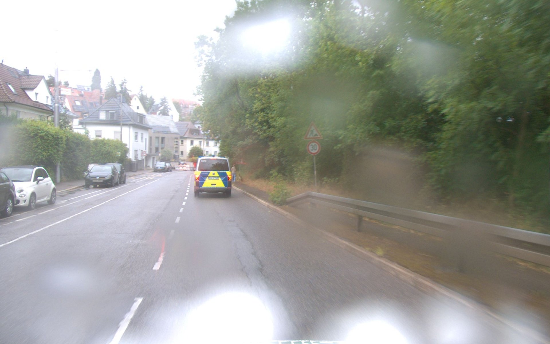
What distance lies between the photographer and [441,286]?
5.46 m

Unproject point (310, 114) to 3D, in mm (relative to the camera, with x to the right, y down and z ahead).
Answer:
(1523, -2547, 22601)

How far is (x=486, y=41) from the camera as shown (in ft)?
26.6

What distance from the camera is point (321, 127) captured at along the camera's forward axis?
21.5 m

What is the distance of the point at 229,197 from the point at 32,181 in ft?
29.8

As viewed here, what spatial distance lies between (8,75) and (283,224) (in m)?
53.7

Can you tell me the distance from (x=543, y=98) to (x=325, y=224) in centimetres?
590

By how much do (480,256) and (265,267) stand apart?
3463mm

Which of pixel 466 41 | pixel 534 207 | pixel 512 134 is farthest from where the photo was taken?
pixel 512 134

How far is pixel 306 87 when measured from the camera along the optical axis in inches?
1009

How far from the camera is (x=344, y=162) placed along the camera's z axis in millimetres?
21045

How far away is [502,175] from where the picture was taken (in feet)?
35.7

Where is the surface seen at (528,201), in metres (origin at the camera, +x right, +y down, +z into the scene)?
(4.83, 0.60, 8.97)

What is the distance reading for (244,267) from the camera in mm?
7033

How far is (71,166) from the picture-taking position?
1379 inches

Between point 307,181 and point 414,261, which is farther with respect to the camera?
point 307,181

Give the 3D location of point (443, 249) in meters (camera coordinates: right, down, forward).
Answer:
(2.83, 1.31, 7.96)

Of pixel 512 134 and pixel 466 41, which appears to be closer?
pixel 466 41

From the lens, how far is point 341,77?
14.7 metres

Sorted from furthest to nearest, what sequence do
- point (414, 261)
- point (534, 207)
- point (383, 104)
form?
point (383, 104), point (534, 207), point (414, 261)

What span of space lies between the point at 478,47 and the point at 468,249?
3.70 m

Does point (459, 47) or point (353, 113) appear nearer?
point (459, 47)

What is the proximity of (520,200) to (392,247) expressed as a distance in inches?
140
